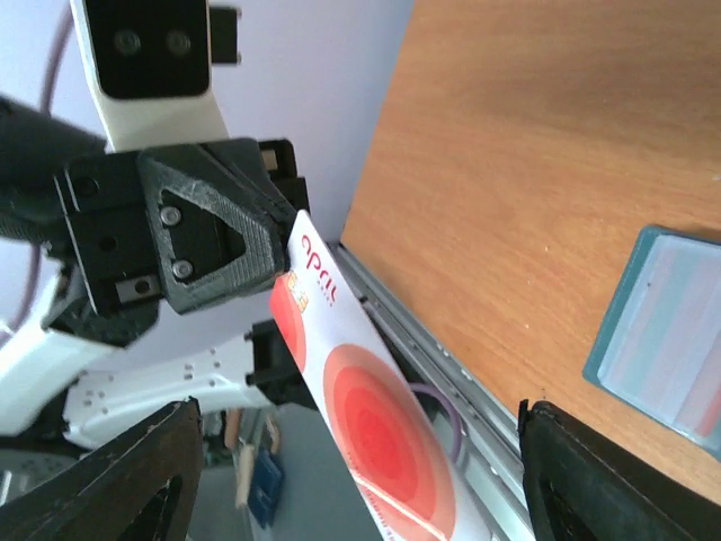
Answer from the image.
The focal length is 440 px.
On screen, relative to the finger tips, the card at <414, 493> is lower.
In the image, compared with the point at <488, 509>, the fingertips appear higher.
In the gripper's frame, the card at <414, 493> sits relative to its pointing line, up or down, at 23 mm down.
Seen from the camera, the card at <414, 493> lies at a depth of 106 mm.
